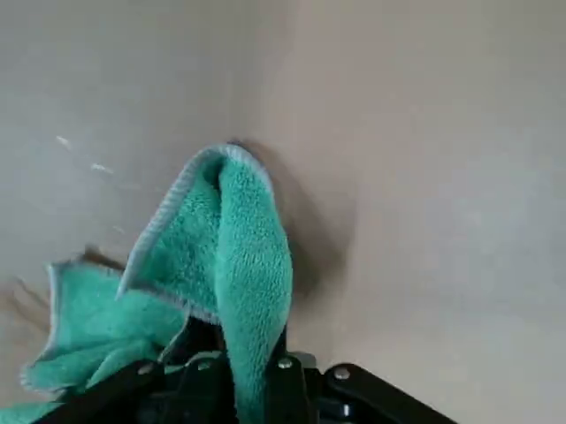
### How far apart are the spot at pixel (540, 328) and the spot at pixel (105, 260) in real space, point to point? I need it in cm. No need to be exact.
19

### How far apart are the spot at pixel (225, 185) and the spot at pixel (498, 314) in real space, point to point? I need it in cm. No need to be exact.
12

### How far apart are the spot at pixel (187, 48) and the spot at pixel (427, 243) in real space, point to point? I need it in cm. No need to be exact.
12

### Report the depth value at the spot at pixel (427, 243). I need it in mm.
135

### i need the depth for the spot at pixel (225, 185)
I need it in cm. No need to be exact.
13

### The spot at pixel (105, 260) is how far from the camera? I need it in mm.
162

